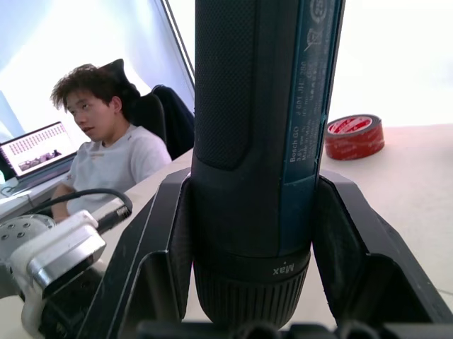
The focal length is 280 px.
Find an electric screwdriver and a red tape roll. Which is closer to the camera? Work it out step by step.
Electric screwdriver: pixel (266, 52), depth ≈ 5.8 cm
Red tape roll: pixel (354, 137), depth ≈ 51.4 cm
Compare the depths: 5.8 < 51.4
Answer: electric screwdriver
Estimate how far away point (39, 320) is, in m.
0.181
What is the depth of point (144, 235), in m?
0.062
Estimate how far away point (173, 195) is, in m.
0.072
